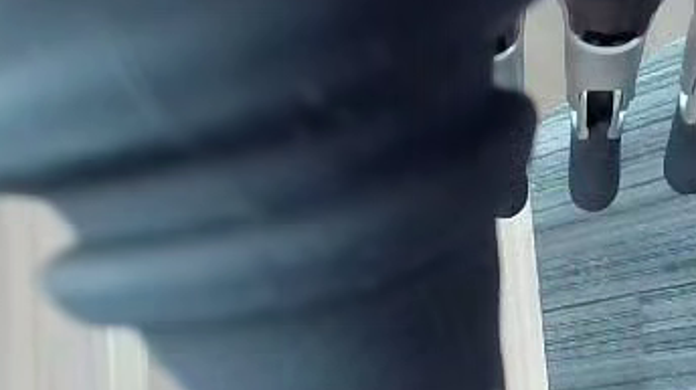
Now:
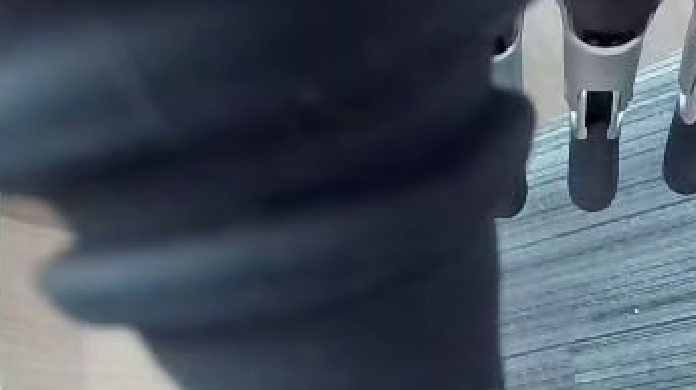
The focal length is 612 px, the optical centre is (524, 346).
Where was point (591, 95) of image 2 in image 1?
on the gripper
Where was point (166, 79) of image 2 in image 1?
on the gripper
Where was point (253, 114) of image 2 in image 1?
on the gripper
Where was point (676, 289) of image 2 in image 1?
out of view
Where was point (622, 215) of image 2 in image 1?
out of view
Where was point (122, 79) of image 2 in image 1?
on the gripper
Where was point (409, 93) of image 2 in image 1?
on the gripper
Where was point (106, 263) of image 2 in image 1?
on the gripper
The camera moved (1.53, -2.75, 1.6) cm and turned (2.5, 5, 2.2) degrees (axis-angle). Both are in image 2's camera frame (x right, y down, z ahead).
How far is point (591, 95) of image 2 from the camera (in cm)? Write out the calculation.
Same point in image 1: it moves with the camera, so can't triangulate
Depth ~ 16.1 cm
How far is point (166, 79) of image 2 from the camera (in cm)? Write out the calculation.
Same point in image 1: it moves with the camera, so can't triangulate
Depth ~ 4.2 cm
